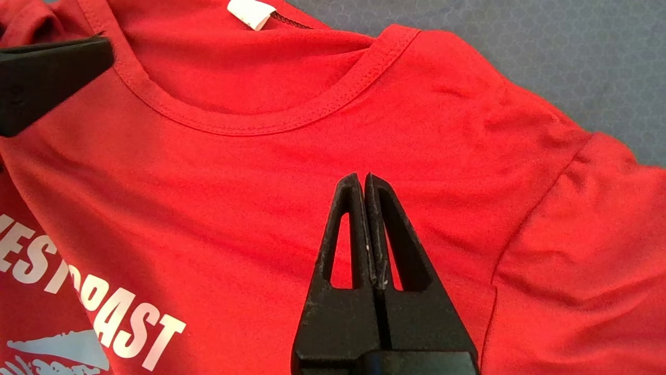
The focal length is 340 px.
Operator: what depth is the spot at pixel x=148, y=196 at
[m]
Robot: It's 0.193 m away.
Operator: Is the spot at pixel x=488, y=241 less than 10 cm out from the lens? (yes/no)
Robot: no
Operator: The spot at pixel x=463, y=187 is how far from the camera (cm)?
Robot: About 17.7 cm.
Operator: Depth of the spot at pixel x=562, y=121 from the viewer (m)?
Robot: The camera is 0.178 m from the spot at pixel x=562, y=121.
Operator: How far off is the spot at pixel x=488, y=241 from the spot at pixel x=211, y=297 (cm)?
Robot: It comes to 15.2 cm.
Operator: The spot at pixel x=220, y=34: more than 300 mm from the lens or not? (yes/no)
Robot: no
